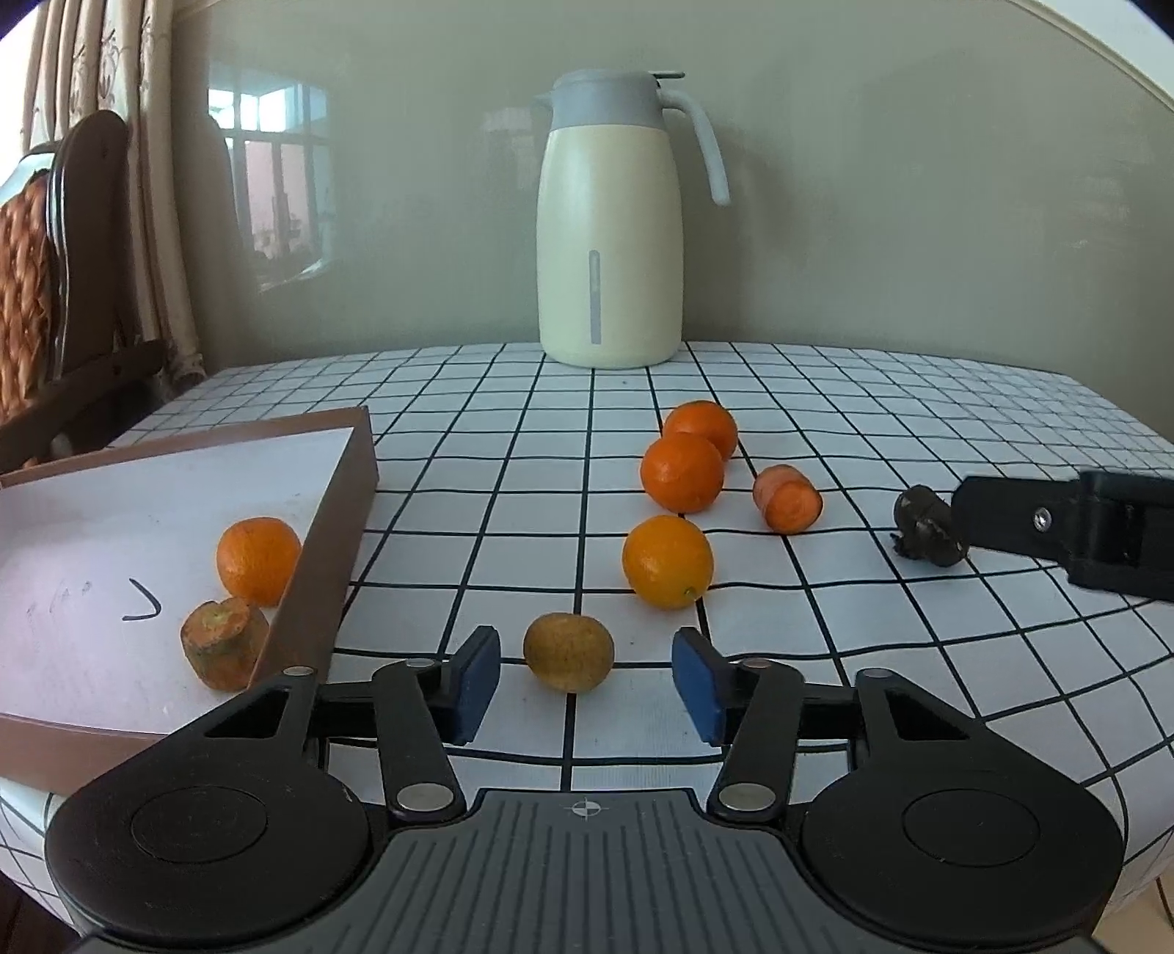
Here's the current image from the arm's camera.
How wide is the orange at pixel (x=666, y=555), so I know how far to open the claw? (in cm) 3.3 centimetres
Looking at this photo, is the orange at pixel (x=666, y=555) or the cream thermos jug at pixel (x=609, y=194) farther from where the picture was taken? the cream thermos jug
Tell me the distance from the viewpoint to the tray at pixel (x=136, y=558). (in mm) 228 millimetres
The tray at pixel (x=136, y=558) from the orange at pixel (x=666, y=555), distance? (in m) 0.281 metres
